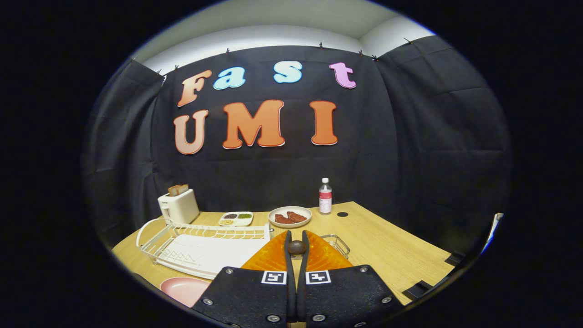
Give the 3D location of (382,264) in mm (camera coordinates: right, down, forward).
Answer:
(224, 283, 259)

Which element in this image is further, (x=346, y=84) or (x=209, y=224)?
(x=346, y=84)

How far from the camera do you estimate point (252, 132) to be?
766 millimetres

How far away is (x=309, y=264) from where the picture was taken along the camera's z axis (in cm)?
8.2

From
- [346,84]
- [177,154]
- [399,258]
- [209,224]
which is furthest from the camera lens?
[346,84]

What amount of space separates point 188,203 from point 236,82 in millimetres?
837

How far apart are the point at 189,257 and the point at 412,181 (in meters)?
1.14

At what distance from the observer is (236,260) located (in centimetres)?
31.3

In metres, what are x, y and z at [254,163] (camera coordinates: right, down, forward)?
(-0.226, -0.041, 0.782)

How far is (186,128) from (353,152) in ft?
3.46

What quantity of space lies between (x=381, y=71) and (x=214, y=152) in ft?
4.39

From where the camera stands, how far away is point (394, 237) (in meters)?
0.37

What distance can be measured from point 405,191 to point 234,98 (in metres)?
1.25

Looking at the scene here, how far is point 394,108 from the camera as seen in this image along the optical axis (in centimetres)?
76.6

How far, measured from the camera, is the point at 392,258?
26.9 centimetres

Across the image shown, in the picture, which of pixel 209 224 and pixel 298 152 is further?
pixel 298 152

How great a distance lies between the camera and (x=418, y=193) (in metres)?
0.67

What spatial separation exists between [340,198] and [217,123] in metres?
0.89

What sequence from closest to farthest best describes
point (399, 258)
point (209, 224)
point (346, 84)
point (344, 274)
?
point (344, 274) → point (399, 258) → point (209, 224) → point (346, 84)

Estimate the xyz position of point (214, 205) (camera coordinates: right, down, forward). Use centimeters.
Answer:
(-48.7, 24.5, 77.4)

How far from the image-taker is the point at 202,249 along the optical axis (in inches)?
13.10

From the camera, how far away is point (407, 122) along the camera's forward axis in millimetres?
700

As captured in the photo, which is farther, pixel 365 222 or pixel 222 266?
pixel 365 222
